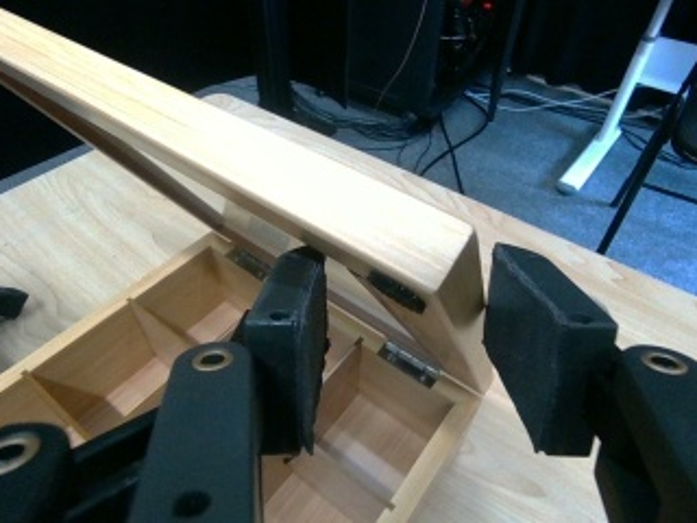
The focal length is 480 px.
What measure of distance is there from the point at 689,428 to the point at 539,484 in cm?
29.6

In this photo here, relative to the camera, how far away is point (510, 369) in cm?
9.0

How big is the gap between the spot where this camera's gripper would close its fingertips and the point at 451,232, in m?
0.03

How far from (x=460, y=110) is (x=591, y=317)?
1.92m

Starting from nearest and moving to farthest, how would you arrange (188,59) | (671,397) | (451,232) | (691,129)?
1. (671,397)
2. (451,232)
3. (691,129)
4. (188,59)

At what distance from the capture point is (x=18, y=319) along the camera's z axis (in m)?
0.40

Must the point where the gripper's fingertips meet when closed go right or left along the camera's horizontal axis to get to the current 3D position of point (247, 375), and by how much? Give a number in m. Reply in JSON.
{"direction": "left", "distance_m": 0.026}

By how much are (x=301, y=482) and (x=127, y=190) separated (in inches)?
14.49

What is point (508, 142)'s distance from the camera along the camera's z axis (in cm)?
169.1

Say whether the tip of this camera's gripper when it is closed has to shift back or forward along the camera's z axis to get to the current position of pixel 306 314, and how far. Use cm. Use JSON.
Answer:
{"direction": "back", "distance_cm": 3.4}

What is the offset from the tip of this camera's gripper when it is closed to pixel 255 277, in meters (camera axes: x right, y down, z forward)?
(-0.077, 0.005, 0.224)

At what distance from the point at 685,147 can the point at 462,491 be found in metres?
0.97

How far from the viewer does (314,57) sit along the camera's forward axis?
145.8cm

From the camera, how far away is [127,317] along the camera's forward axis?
319mm

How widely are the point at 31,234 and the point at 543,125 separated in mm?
1754

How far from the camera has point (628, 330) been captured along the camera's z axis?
39.4 centimetres

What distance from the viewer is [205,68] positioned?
1470mm

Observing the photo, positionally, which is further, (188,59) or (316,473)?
(188,59)

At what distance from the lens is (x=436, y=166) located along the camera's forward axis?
1.58 m

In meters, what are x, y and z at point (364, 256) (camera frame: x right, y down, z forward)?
(0.003, -0.001, 0.083)

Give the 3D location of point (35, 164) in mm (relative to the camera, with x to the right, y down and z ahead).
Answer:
(-825, -257, 1265)

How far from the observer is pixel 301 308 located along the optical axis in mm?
77

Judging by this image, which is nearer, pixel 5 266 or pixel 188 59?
pixel 5 266

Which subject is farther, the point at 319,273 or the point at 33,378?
the point at 33,378

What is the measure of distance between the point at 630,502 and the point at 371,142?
5.469ft

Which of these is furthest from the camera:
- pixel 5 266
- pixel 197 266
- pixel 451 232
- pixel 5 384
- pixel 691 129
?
pixel 691 129

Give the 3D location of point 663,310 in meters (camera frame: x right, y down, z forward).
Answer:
(0.279, 0.043, 0.409)
